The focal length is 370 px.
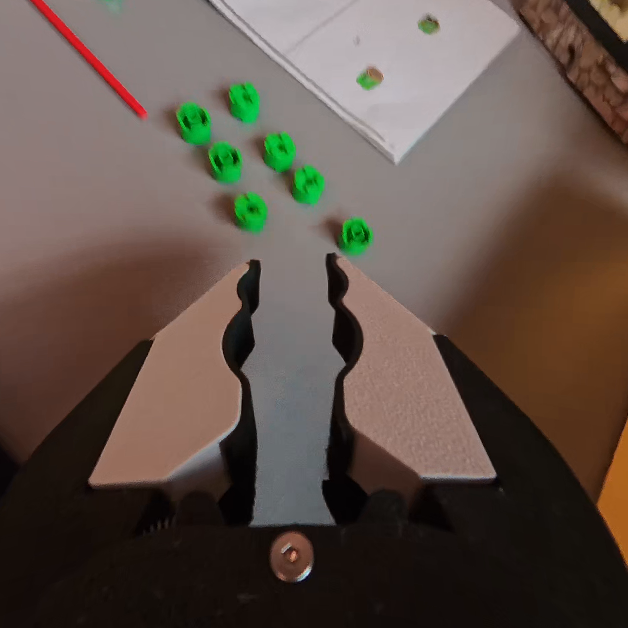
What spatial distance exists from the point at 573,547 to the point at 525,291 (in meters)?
0.191

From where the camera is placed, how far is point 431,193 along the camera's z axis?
8.71 inches

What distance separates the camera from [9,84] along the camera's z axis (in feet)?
0.563

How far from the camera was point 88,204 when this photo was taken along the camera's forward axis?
169 mm

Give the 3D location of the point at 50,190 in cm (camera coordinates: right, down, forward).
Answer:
(-12.4, -5.9, 16.6)

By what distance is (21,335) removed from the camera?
151mm

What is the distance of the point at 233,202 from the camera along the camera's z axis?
188mm

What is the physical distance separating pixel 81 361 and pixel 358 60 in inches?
9.26

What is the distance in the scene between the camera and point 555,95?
0.883 feet

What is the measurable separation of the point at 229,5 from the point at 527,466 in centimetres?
27.3

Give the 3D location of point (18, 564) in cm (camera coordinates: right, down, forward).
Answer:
(-4.2, 3.5, 5.3)

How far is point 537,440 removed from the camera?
7.3 cm

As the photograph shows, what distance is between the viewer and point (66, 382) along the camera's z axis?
0.151 meters

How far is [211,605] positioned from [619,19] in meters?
0.363

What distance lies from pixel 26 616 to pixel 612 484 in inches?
9.55

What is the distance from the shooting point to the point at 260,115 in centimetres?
20.4

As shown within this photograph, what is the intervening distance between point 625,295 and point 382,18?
9.42 inches

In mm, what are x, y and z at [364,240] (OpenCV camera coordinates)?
(25, -40, 194)
